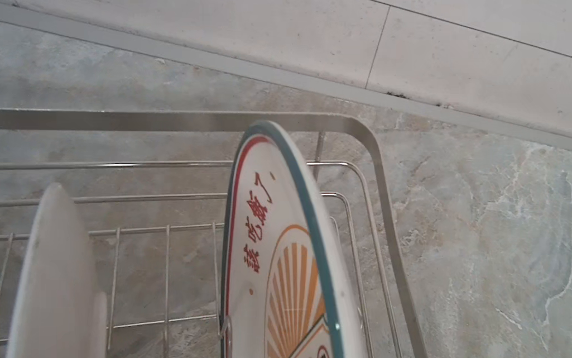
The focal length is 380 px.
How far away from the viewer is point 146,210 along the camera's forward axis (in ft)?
1.022

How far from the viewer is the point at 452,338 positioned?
27.0cm

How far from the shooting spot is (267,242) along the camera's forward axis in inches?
6.46

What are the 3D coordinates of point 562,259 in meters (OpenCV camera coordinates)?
(0.263, 0.070, 0.310)

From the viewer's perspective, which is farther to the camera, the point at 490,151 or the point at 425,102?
the point at 425,102

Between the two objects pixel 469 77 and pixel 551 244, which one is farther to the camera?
pixel 469 77

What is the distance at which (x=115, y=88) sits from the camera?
0.368m

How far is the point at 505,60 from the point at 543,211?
0.148 m

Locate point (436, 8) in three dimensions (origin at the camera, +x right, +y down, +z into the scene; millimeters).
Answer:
(137, -142, 343)

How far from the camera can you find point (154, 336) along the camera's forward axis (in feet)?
0.871

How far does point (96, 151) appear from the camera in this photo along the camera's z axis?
0.336 metres

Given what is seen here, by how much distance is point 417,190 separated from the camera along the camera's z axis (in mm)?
338

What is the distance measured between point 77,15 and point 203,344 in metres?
0.323

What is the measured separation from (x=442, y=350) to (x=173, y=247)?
220 millimetres

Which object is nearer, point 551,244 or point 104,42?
point 551,244

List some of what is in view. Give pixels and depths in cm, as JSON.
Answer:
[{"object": "end plate", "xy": [289, 314], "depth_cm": 14.5}]

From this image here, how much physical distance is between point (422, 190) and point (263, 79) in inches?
7.19

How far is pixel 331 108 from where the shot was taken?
37.8 cm
